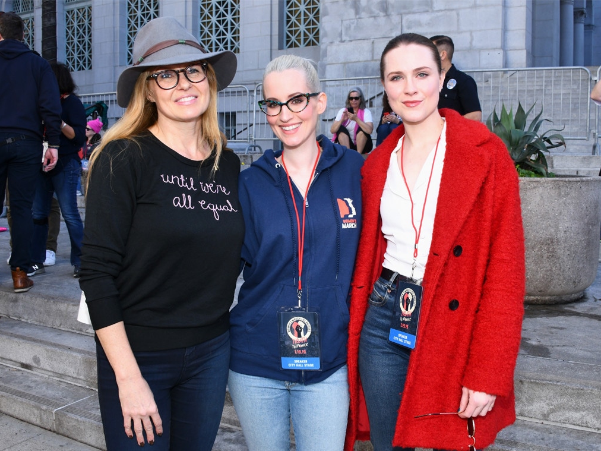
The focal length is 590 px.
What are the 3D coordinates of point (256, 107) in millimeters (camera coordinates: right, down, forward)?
(-965, -2564, 12876)

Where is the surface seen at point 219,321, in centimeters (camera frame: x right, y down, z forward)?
(-31, 37, 228)

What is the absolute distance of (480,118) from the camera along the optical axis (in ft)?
17.1

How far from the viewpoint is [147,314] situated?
2102mm

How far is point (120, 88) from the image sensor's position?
2.37 metres

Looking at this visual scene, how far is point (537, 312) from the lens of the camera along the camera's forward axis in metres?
4.45

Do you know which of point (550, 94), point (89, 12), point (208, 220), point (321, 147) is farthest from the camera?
point (89, 12)

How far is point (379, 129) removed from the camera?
8030 mm

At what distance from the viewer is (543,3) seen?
46.1ft

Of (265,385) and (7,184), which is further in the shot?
(7,184)

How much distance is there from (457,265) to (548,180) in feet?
8.95

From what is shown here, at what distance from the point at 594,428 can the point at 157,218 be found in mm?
2514

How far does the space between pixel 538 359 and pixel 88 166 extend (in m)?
2.70

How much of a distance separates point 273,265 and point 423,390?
716 millimetres

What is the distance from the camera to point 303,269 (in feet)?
7.43

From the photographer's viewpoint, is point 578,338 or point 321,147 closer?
point 321,147

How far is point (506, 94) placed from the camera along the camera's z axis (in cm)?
986

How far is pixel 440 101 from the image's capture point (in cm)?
513

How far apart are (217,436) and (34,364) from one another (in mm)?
1855

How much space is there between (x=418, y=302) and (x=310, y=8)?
13168mm

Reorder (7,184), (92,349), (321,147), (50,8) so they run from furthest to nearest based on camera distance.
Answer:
(50,8), (7,184), (92,349), (321,147)

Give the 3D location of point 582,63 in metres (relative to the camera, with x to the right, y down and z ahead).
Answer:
(9.49, -5.46, 19.87)

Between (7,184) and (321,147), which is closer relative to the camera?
(321,147)
